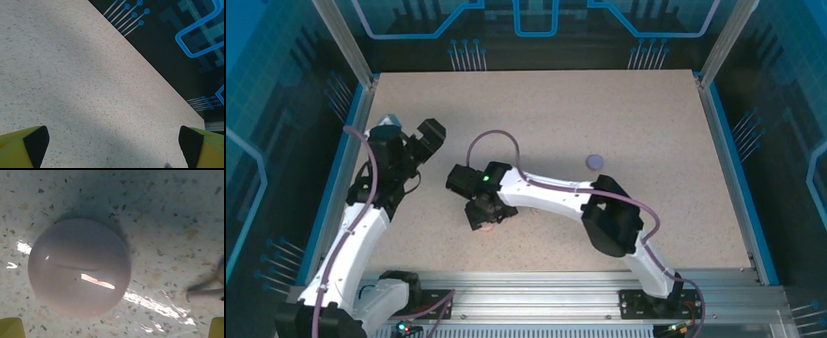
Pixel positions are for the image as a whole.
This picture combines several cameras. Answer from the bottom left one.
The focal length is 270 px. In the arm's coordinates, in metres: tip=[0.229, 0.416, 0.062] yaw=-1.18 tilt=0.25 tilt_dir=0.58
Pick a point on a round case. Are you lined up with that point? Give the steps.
Round case: pixel (79, 265)
Where the gripper would land: (119, 291)
Offset right in the picture ≈ -0.018 m
Offset up in the picture ≈ 0.014 m
Picture right, in the arm's axes = (cos(yaw), sin(yaw)) = (cos(-1.18), sin(-1.18)) = (0.381, -0.925)
Picture up, in the arm's axes = (-sin(yaw), cos(yaw)) = (0.925, 0.381)
Move = offset right * picture right + offset up * picture up = -0.018 * (0.381, -0.925) + 0.014 * (0.925, 0.381) = (0.006, 0.022) m
Target = tip + move = (0.229, 0.416) + (0.006, 0.022) = (0.235, 0.438) m
Distance to move = sqrt(0.006^2 + 0.022^2) = 0.023 m
Lined up (within 0.02 m)? 0.023 >= 0.02, so no
